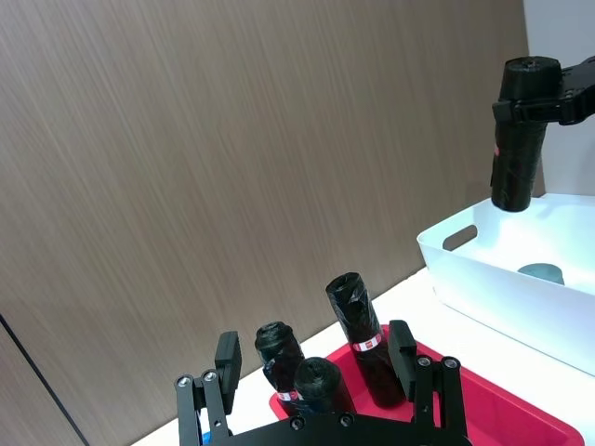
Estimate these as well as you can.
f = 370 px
Depth check: which is nearer the camera, the spot at pixel column 170, row 59 or the spot at pixel column 430, row 218? -> The spot at pixel column 170, row 59 is in front.
Depth check: which is nearer the camera, the spot at pixel column 431, row 56 or the spot at pixel column 492, row 318? -> The spot at pixel column 492, row 318 is in front.
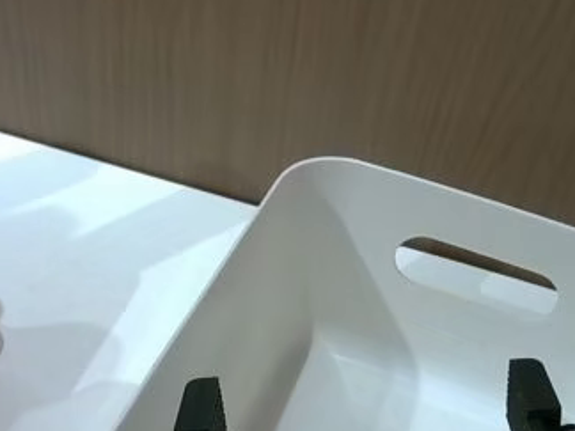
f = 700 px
Depth check: which is nearer the camera, the spot at pixel column 91, row 18 or the spot at pixel column 476, row 298? -> The spot at pixel column 476, row 298 is in front.
Depth check: which is nearer the camera, the spot at pixel column 52, row 305 or the spot at pixel column 222, row 415? -> The spot at pixel column 222, row 415 is in front.
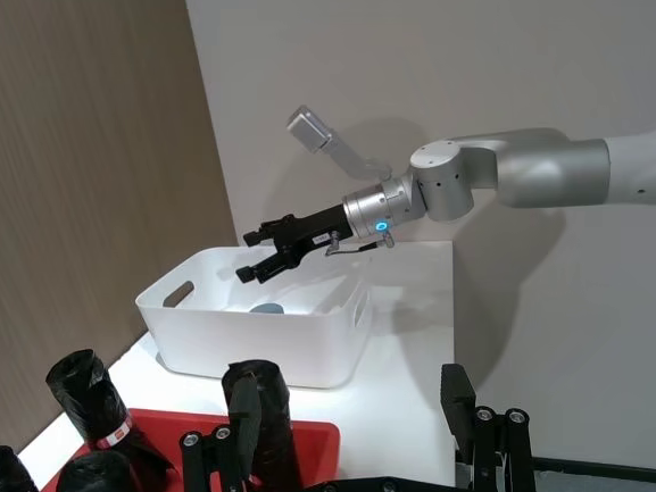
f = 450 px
Depth check: which is nearer the camera, the spot at pixel column 565, row 221 or the spot at pixel column 648, row 28? -> The spot at pixel column 648, row 28 is in front.
Depth check: which is nearer the camera, the spot at pixel column 507, row 188 or the spot at pixel column 226, row 356? -> The spot at pixel column 507, row 188 is in front.
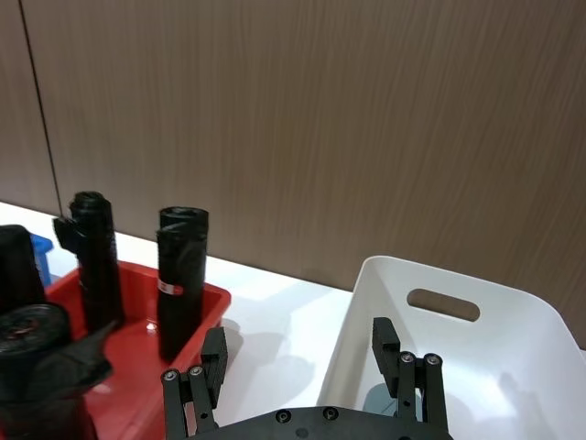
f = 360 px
Depth check: which is nearer the camera, the spot at pixel column 157, row 368 or the spot at pixel column 212, row 170? -> The spot at pixel column 157, row 368 is in front.
Depth check: which is nearer the camera, the spot at pixel column 552, row 83 or the spot at pixel column 461, row 175? -> The spot at pixel column 552, row 83 is in front.
